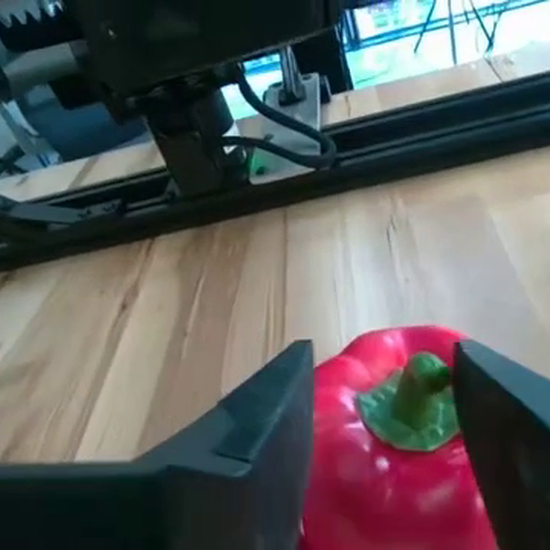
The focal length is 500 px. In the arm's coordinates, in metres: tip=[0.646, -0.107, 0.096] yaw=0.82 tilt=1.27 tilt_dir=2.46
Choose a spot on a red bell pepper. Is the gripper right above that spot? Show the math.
Red bell pepper: pixel (401, 436)
Spot straight below the gripper: (400, 387)
Gap right in the image: about -0.002 m
Gap up in the image: about -0.007 m
Image right, in the arm's axes = (cos(yaw), sin(yaw)) = (cos(0.82), sin(0.82)) = (0.682, 0.731)
Image up, in the arm's axes = (-sin(yaw), cos(yaw)) = (-0.731, 0.682)
Move = gap right * image right + gap up * image up = -0.002 * (0.682, 0.731) + (-0.007) * (-0.731, 0.682) = (0.004, -0.006) m
Target = tip + move = (0.646, -0.107) + (0.004, -0.006) = (0.650, -0.113) m
Distance to move = sqrt(0.004^2 + (-0.006)^2) = 0.007 m
Lined up (within 0.02 m)? 0.007 < 0.02, so yes
